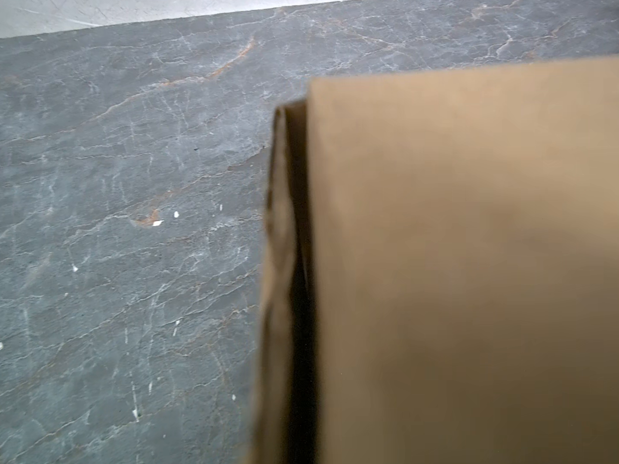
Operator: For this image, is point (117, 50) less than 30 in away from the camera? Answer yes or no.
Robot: Yes.
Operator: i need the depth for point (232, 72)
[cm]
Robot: Approx. 28.8 cm.
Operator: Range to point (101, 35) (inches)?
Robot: Approx. 12.9 in.
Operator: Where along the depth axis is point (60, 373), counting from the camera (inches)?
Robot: Approx. 6.9 in.
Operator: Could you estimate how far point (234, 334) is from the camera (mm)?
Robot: Approx. 180 mm.
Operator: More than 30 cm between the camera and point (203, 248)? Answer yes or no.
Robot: No.
